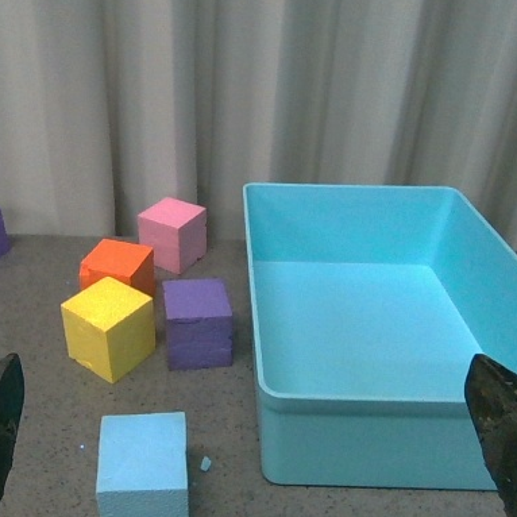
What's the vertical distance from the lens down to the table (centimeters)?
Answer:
35.0
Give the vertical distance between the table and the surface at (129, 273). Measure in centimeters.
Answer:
6.3
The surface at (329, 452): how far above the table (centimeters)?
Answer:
4.4
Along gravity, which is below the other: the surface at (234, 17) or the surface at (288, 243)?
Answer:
surface at (288, 243)
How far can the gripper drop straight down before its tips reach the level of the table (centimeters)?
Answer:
27.9
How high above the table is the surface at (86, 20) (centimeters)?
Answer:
26.2
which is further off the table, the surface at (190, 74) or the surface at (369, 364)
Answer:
surface at (190, 74)
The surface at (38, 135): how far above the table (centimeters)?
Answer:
13.5
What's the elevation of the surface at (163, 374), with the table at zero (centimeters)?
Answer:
0.0
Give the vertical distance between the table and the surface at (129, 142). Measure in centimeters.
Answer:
11.6
